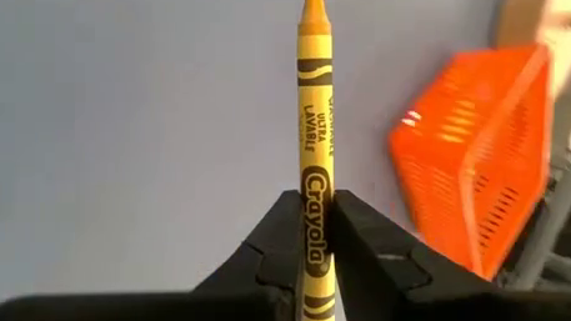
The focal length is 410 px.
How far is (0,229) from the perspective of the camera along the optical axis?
0.402 ft

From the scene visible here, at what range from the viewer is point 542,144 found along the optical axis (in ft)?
1.014

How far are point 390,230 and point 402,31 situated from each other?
18.5cm

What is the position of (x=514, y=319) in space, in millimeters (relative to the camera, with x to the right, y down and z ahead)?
(21, 15, 38)

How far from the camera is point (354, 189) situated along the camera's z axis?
25.5 centimetres

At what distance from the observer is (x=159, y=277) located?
0.173 meters

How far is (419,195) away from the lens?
0.281 m

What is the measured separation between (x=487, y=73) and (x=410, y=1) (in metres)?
0.068

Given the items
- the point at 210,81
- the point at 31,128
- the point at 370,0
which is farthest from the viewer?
the point at 370,0

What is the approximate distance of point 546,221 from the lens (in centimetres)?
238.2

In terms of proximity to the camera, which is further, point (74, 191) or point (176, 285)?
point (176, 285)

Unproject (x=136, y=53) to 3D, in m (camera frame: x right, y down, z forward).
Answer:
(-0.050, -0.036, 0.134)

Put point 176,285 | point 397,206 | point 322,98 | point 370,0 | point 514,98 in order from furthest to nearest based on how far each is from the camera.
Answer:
1. point 397,206
2. point 514,98
3. point 370,0
4. point 176,285
5. point 322,98

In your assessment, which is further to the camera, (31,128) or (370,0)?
(370,0)

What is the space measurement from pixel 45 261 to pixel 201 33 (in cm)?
9.7

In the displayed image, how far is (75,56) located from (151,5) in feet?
0.098

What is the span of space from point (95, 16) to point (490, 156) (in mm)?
330

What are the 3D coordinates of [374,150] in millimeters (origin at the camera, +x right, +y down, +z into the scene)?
(55, -7, 257)

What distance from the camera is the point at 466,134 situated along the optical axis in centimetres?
22.5

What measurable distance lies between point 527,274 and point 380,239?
2.685 metres

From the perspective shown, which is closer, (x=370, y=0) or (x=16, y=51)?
(x=16, y=51)

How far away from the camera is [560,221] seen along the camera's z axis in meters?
2.386

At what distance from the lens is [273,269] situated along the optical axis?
0.065m
